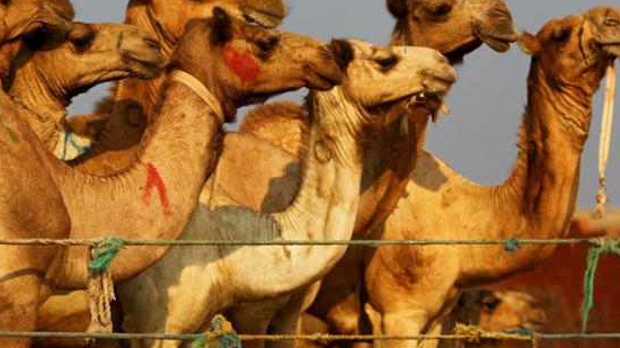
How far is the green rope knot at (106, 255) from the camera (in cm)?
1332.0
